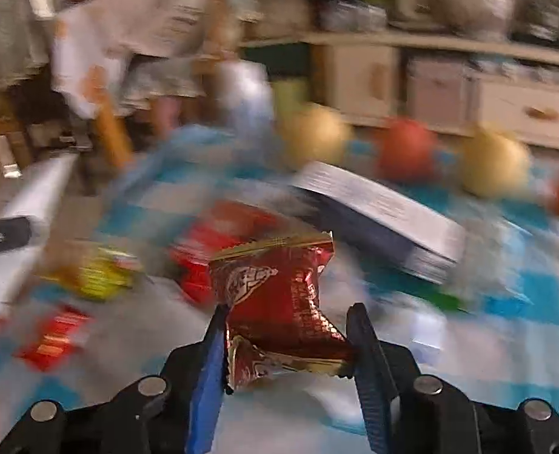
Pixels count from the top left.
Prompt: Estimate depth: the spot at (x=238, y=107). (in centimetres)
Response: Roughly 41.3 centimetres.

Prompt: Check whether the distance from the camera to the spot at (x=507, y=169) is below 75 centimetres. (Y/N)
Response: Y

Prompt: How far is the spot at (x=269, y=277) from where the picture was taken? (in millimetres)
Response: Close to 123 millimetres.

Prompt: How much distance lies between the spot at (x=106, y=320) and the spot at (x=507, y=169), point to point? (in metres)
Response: It's about 0.402 metres.

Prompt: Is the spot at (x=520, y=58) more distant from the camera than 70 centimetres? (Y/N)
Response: Y

